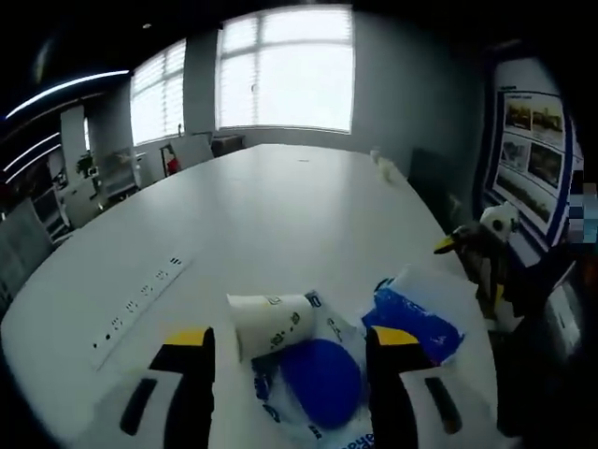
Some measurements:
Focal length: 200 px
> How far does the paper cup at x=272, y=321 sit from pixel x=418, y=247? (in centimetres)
~39.0 cm
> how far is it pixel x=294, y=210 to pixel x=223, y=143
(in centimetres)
~187.8 cm
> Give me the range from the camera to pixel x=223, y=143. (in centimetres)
~191.7 cm
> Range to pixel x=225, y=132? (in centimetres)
~227.4 cm
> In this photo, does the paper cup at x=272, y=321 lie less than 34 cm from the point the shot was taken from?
yep
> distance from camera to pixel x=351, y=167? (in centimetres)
~97.3 cm
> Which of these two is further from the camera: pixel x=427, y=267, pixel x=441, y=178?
pixel x=441, y=178
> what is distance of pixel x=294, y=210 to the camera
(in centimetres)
~51.3 cm
